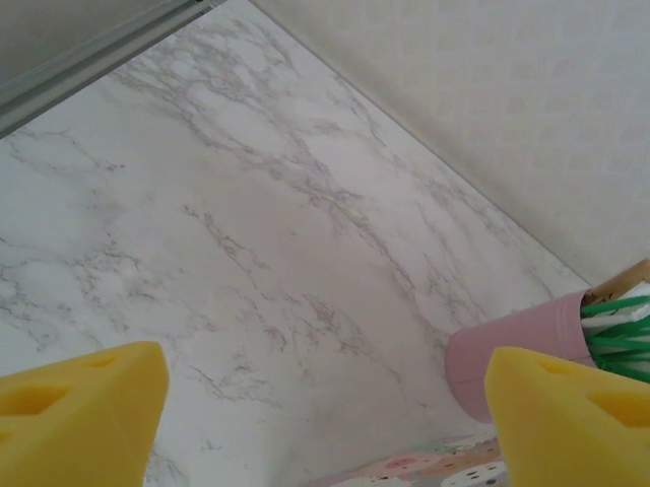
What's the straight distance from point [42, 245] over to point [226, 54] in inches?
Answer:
12.3 inches
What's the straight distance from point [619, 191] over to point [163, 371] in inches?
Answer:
26.2 inches
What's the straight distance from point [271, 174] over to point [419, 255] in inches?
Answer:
8.2 inches
